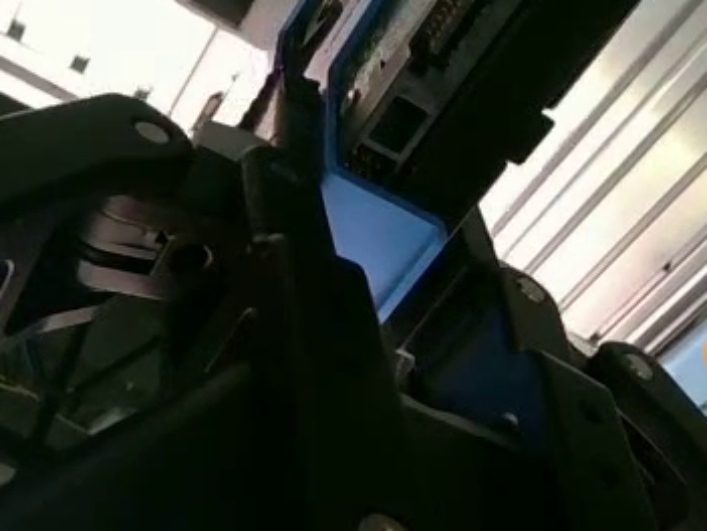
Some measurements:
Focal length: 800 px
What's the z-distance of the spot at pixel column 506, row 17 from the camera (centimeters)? It's about 11.0 centimeters away.
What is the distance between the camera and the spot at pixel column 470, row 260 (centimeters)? The spot at pixel column 470, row 260 sits about 13.2 centimeters away.
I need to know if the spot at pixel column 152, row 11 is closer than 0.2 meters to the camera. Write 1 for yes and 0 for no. 0
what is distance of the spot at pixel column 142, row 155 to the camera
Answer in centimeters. 10.0 centimeters, roughly.
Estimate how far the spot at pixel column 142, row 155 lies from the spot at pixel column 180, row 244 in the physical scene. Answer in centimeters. ~1.4 centimeters
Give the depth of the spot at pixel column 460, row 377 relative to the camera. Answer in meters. Approximately 0.121 meters.
